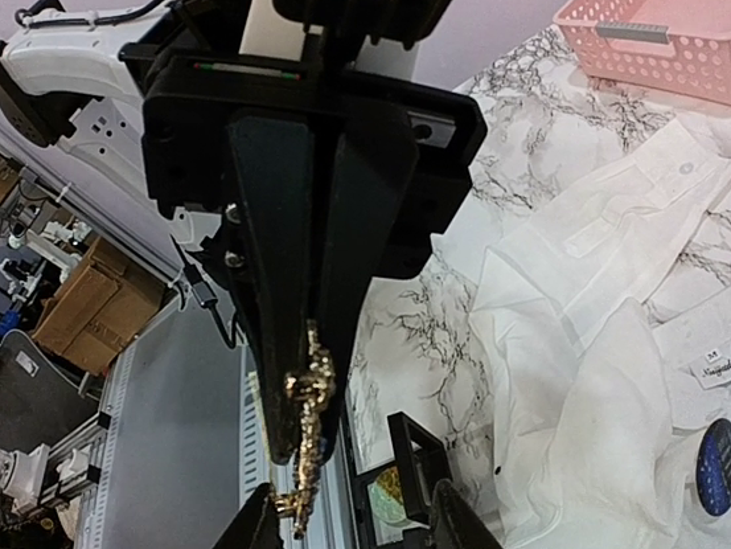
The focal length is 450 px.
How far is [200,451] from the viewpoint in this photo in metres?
0.505

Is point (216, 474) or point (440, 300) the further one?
point (216, 474)

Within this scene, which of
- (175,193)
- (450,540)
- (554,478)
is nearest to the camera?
(450,540)

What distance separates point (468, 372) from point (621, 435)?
7.24 inches

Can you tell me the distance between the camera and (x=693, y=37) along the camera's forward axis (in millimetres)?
273

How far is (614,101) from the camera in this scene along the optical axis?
0.401 meters

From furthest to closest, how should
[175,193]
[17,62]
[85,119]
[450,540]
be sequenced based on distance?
[85,119] → [17,62] → [175,193] → [450,540]

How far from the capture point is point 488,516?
26.4 centimetres

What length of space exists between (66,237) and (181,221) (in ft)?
3.069

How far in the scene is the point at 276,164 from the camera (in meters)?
0.098

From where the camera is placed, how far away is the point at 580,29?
1.235 ft

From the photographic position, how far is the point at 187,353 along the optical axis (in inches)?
26.06

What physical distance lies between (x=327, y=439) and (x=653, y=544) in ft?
0.480

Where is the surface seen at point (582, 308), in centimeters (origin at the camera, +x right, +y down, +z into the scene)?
(16.0, 2.6, 30.7)

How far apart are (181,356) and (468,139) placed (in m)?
0.650

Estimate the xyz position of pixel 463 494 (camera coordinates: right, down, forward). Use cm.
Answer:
(6.9, 15.3, 28.6)

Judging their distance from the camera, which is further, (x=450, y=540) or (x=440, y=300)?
(x=440, y=300)

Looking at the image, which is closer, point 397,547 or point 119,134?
point 397,547

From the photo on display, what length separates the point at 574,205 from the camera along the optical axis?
36.2cm

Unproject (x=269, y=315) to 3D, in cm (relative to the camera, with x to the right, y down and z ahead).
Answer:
(-2.0, 0.8, 9.1)

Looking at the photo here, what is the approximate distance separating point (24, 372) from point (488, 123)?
63.96 inches

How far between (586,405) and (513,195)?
27.5cm

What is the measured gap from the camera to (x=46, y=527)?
3.169 feet
